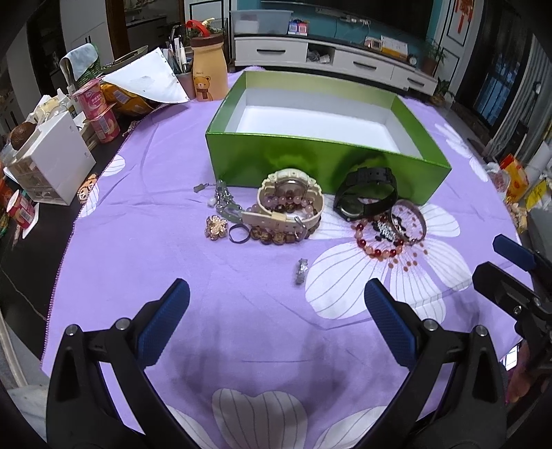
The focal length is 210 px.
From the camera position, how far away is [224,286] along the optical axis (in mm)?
178

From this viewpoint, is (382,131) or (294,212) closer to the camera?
(294,212)

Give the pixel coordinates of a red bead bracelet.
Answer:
(376, 247)

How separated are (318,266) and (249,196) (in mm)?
107

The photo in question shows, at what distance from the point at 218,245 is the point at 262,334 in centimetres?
9.2

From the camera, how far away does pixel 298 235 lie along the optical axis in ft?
0.647

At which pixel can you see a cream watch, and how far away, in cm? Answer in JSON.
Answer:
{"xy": [289, 203], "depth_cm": 21.9}

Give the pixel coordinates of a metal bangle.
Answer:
[408, 221]

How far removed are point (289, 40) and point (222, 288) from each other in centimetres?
186.8

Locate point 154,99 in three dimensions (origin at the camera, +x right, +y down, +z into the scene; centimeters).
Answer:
(-20.7, -20.4, 27.7)

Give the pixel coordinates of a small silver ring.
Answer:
[301, 271]

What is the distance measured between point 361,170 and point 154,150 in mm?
287

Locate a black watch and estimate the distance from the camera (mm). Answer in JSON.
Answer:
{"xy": [365, 197], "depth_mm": 241}

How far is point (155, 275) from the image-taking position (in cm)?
17.6

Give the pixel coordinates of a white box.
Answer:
(55, 165)

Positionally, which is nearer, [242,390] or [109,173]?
[242,390]

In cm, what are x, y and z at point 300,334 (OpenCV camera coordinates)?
(2.1, 9.7, 15.7)

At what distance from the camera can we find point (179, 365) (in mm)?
133

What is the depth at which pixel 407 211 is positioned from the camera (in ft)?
0.774

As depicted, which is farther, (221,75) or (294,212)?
(221,75)

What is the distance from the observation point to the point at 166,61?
31.3 cm

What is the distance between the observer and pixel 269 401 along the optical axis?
0.123 meters

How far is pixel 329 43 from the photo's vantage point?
50.22 inches
